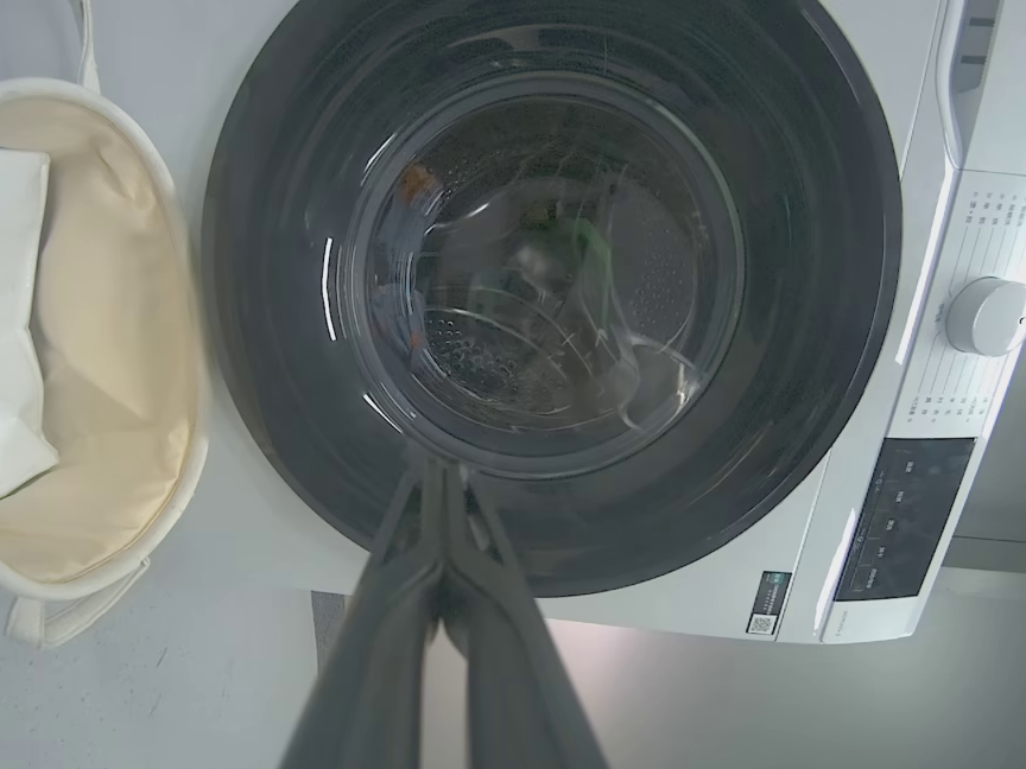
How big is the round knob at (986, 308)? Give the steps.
Physical size ≈ 6.0 cm
Endpoints: (986, 277), (986, 356)
Size in the image = 356 - 277 = 79 px
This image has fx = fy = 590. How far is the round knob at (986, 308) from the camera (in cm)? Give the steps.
Depth = focal length · physical size / size in the image = 590 · 6.0 / 79 = 44.8 cm
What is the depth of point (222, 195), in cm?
36.5
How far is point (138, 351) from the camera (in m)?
0.428
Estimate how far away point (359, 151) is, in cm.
39.1
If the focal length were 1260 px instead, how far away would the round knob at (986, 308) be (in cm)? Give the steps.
Depth = focal length · physical size / size in the image = 1260 · 6.0 / 79 = 95.7 cm
